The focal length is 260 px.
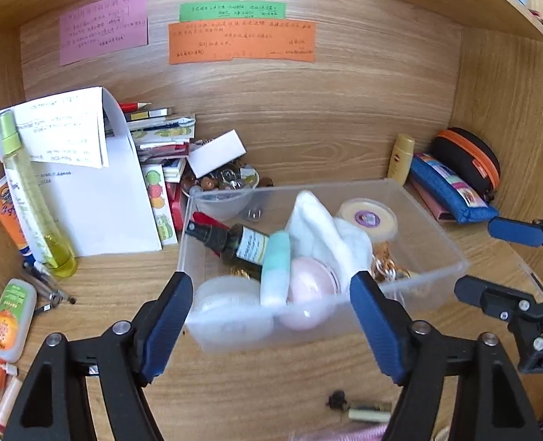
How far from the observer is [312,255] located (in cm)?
23.3

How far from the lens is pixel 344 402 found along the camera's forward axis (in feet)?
0.547

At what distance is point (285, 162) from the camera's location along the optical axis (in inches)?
16.52

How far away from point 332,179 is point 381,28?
28.8cm

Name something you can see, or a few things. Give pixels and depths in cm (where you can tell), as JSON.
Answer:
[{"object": "white cloth", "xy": [326, 231], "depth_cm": 21.7}, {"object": "teal tube", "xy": [275, 269], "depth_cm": 19.9}, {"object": "wooden worktop", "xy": [238, 391], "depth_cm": 18.2}, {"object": "dark spray bottle", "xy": [230, 241], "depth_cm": 22.9}, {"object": "yellow-lidded tub", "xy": [366, 218], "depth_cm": 26.4}, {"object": "clear plastic bin", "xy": [419, 290]}]

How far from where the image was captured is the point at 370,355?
0.206 meters

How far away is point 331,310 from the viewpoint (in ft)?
0.598

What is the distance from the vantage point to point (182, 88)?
1.039 ft

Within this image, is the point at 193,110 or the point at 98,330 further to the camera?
the point at 193,110

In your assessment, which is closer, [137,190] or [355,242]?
[355,242]

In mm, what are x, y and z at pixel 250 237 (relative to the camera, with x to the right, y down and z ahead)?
(-19, 15, 230)

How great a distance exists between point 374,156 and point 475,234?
23.9 cm

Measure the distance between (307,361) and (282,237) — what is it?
0.381 ft

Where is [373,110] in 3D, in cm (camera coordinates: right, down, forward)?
(17.6, -18.9, 39.4)

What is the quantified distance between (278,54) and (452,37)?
0.362 m

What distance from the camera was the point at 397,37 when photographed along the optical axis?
0.314 m

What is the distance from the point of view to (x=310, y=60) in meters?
0.327

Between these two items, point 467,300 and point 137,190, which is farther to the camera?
point 137,190
